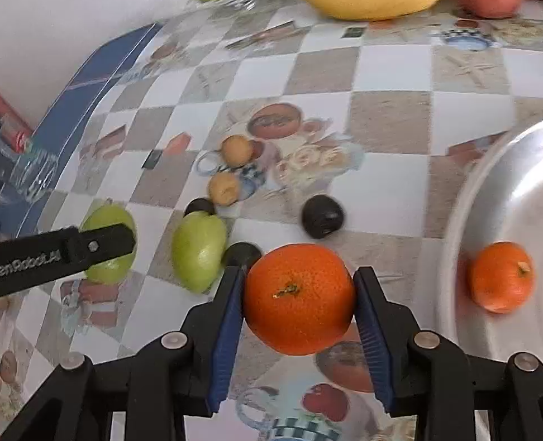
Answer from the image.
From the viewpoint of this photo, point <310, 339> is 0.10 metres away.
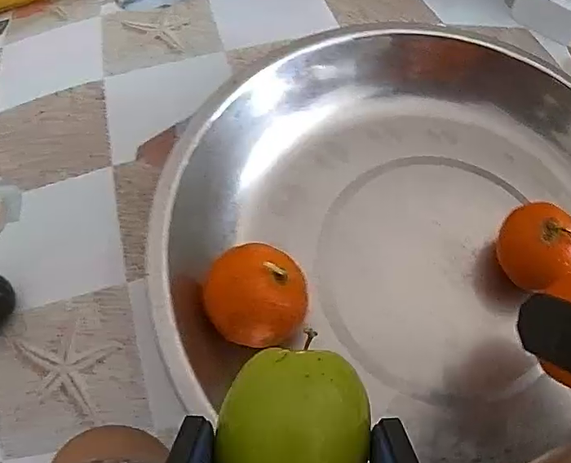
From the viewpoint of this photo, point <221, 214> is 0.20 metres away.
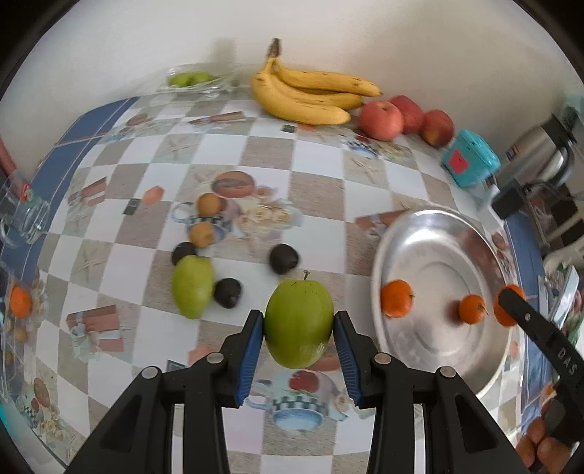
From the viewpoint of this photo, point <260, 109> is 0.31 metres away.
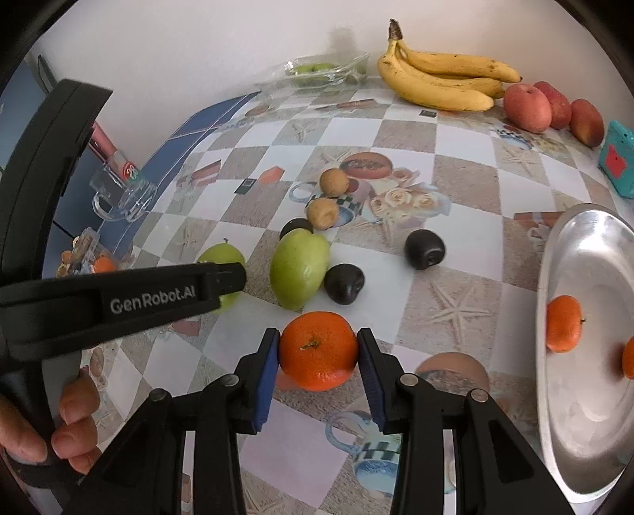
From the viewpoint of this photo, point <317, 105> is 0.31 metres away.
